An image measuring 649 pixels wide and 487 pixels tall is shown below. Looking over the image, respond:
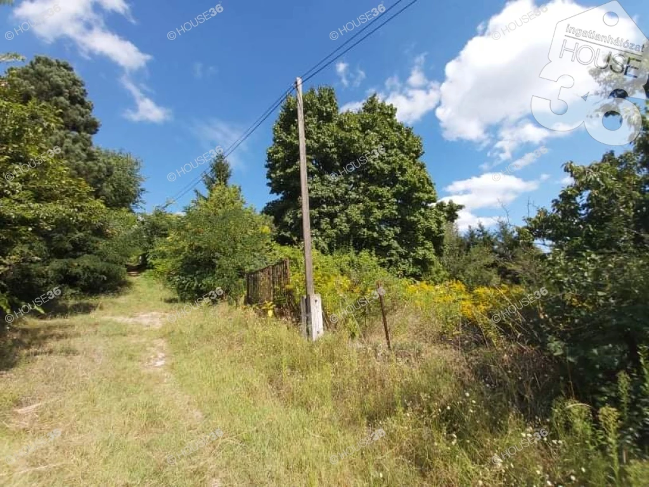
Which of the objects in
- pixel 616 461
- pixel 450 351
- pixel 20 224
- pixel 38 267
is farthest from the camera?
pixel 38 267

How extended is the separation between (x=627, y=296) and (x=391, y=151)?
14.9 meters

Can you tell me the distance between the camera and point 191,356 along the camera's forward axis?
5.99 m

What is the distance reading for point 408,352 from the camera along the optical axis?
4.45 metres

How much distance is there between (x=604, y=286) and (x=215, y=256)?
12170mm

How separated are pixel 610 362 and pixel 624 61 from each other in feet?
22.1

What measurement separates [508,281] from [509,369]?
1850 millimetres

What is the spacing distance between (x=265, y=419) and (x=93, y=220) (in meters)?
6.28

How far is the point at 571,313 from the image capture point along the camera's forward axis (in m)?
2.79

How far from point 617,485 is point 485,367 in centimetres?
167

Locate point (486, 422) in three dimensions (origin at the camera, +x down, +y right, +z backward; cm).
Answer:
(153, 139, -272)

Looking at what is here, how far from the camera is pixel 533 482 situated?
2090 millimetres

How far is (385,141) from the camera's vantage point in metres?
16.5

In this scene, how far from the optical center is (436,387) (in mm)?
3314

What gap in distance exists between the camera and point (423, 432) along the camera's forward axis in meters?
2.88

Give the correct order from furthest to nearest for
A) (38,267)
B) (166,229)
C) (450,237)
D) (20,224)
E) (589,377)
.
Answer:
(450,237) > (166,229) > (38,267) > (20,224) > (589,377)

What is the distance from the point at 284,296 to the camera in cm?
802

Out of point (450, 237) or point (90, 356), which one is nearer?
point (90, 356)

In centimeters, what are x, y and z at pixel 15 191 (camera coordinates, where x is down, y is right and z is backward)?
(-82, -490, -502)

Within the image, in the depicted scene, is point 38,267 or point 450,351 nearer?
point 450,351

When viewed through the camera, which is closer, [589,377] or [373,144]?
[589,377]

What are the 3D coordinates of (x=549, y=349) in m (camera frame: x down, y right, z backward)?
(0.86, 1.83, -2.57)

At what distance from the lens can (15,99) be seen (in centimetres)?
543
